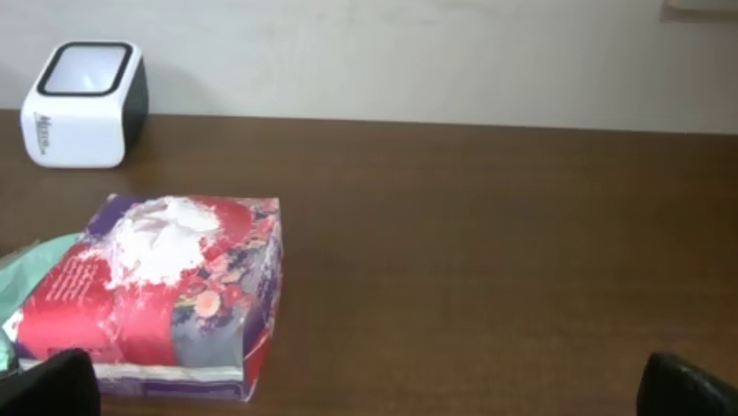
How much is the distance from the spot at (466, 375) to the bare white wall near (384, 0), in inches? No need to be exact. 16 in.
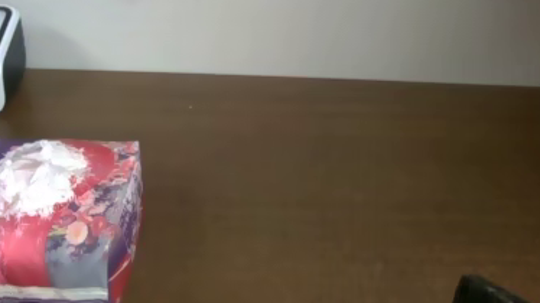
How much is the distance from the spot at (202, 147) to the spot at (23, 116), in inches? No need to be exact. 8 in.
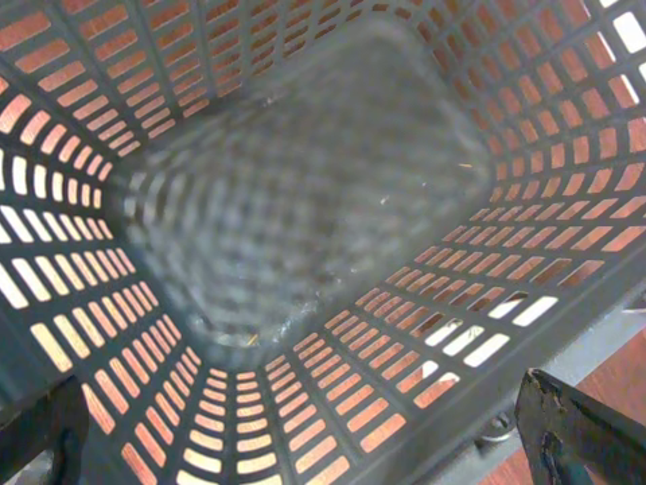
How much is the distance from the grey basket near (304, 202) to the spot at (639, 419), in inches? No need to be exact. 19 in.
